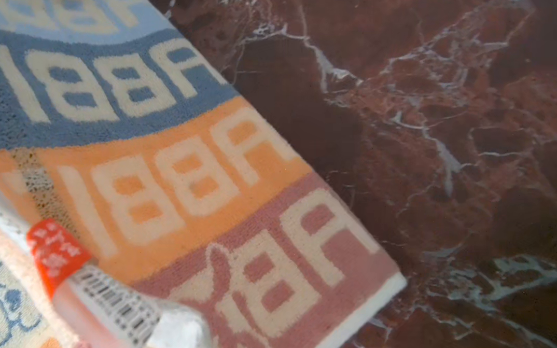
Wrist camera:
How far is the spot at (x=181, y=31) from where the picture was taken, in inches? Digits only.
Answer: 9.9
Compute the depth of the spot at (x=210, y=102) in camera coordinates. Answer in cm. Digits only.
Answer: 20.2
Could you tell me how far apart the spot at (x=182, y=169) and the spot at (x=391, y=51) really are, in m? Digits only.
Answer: 0.151
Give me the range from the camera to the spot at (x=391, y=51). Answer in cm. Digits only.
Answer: 24.3
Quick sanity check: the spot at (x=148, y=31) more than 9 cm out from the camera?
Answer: yes
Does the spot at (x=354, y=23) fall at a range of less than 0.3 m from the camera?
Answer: yes
